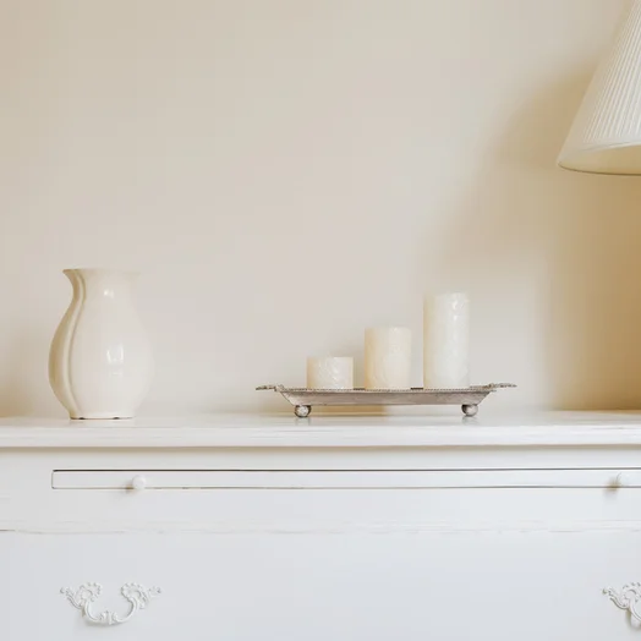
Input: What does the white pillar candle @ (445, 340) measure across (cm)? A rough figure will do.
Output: 7 centimetres
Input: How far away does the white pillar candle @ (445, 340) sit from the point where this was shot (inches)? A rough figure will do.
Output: 89 inches
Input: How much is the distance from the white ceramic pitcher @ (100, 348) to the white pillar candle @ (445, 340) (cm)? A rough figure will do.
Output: 54 centimetres
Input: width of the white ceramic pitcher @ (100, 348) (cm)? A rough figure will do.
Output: 15 centimetres
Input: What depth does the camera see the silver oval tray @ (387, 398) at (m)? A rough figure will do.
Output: 2.22 metres
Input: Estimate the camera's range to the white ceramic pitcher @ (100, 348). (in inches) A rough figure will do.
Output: 88 inches
